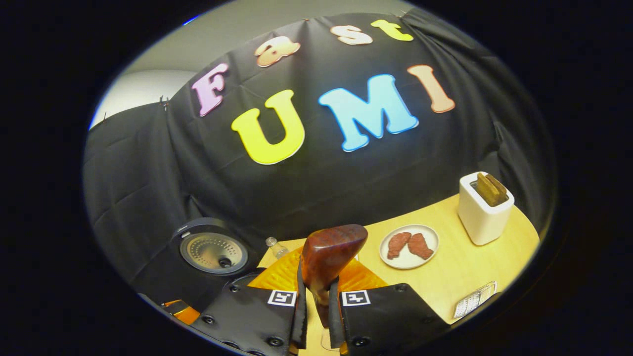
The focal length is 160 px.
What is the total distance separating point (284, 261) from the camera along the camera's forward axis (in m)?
0.102

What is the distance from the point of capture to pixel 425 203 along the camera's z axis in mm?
667

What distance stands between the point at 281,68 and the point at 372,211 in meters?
0.886

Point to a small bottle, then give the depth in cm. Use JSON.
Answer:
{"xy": [274, 244], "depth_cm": 51.2}

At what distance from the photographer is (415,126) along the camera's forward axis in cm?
57.5

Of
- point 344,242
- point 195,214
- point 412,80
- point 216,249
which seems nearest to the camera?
point 344,242

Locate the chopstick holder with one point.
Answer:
(483,210)

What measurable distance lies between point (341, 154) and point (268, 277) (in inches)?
24.31

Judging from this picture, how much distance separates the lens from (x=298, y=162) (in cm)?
67.5

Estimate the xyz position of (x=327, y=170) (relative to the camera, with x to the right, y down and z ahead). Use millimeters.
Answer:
(36, -49, 677)

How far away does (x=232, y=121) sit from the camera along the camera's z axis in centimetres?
62.7

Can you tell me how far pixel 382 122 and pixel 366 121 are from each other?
7.0 centimetres

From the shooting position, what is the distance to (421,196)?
2.165ft

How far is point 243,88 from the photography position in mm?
586

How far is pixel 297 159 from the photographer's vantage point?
670 mm

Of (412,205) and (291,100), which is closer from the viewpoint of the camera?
(291,100)

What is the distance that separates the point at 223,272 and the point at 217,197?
0.432m

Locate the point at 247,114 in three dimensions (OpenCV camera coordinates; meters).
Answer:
(-0.328, -0.343, 0.619)

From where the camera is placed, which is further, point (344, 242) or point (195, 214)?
point (195, 214)
